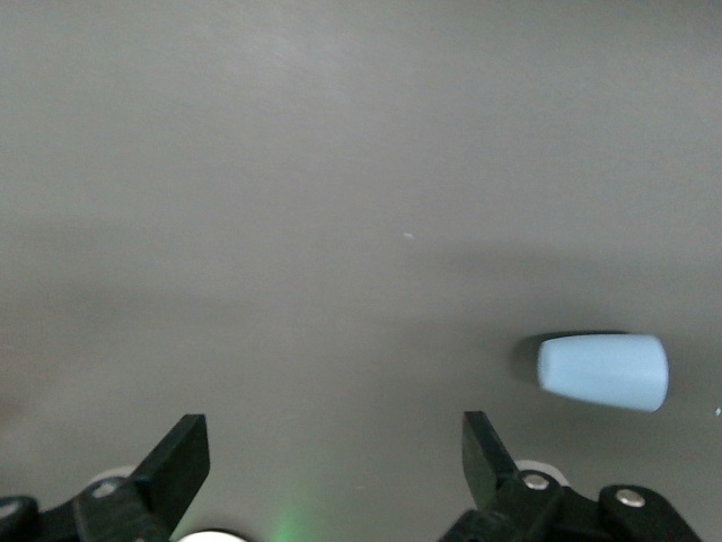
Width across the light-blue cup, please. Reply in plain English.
7.2 centimetres
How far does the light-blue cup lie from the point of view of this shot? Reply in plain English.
About 42.9 centimetres.
